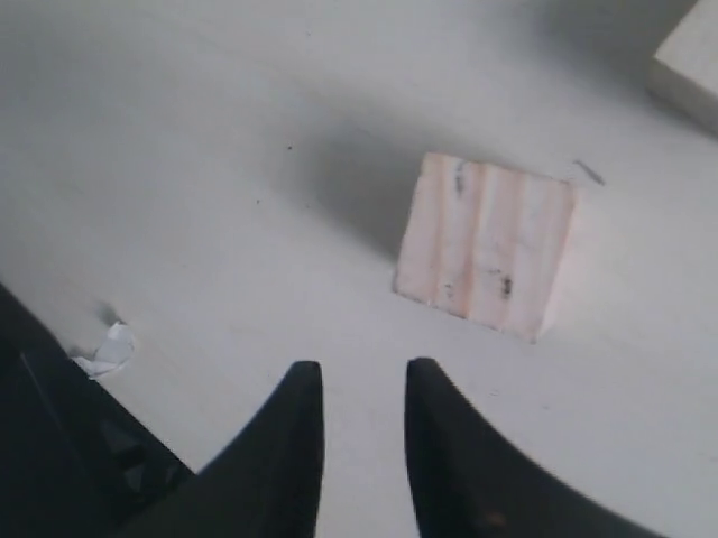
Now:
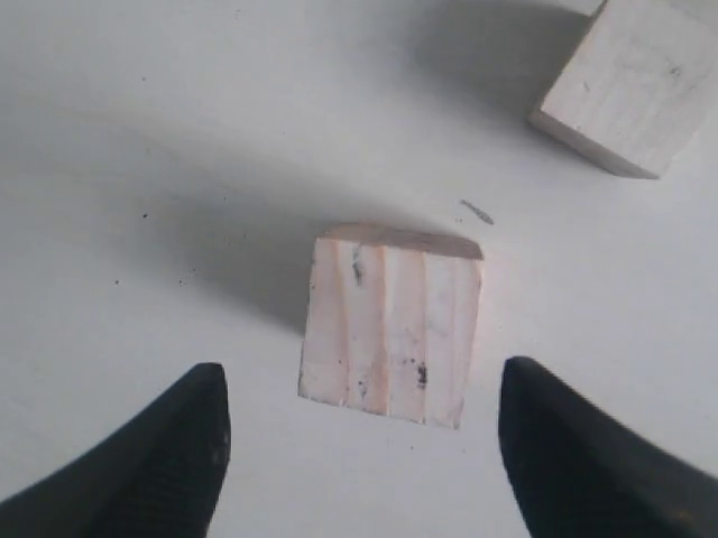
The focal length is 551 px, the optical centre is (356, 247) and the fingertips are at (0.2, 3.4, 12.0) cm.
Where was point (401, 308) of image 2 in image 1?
[494, 222]
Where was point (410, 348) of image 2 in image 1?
[498, 260]
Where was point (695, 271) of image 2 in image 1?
out of view
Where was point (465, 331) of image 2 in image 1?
[553, 250]
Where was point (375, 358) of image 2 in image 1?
[464, 265]
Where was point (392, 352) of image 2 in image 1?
[480, 262]
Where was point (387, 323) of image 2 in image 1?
[480, 235]
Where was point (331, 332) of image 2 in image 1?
[427, 238]
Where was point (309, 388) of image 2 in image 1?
[402, 286]
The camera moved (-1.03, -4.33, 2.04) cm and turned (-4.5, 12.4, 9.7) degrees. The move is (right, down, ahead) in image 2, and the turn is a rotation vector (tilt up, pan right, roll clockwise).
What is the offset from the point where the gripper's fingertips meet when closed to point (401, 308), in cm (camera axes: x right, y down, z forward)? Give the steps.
Match in image 1: (494, 222)
Lens distortion: small
Without the rotation = (494, 222) rotated by (4.5, -12.4, -9.7) degrees = (363, 167)
Shift in y = 167 − 308 = -141 px
Pixels from centre = 167 − 247 = -80 px
Depth = (focal length × move down − pixels from centre × move ahead) / shift = (551 × (-4.33) − (-80) × 2.04) / (-141) = (-2385.83 − (-163.2)) / (-141) = -2222.63 / (-141) = 15.8 cm
Right of the camera = (x − centre x) × depth / focal length = (401 − 356) × 15.8 / 551 = 1.3 cm
Down from the camera = (y − centre y) × depth / focal length = (308 − 247) × 15.8 / 551 = 1.7 cm
From the fingertips = (right, down, depth) − fingertips = (1.3, 1.7, 15.8) − (0.2, 3.4, 12.0) = (1.1, -1.7, 3.8) cm
Is that point where the fingertips would close? no
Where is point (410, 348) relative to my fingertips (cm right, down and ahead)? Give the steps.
Match in image 1: (498, 260)
Lens distortion: small
Without the rotation = (498, 260) rotated by (4.5, -12.4, -9.7) degrees = (373, 203)
Shift in y = 203 − 348 = -145 px
Pixels from centre = 203 − 247 = -44 px
Depth = (focal length × move down − pixels from centre × move ahead) / shift = (551 × (-4.33) − (-44) × 2.04) / (-145) = (-2385.83 − (-89.76)) / (-145) = -2296.07 / (-145) = 15.8 cm
Right of the camera = (x − centre x) × depth / focal length = (410 − 356) × 15.8 / 551 = 1.5 cm
Down from the camera = (y − centre y) × depth / focal length = (348 − 247) × 15.8 / 551 = 2.9 cm
From the fingertips = (right, down, depth) − fingertips = (1.5, 2.9, 15.8) − (0.2, 3.4, 12.0) = (1.3, -0.5, 3.8) cm
Is that point where the fingertips would close? no
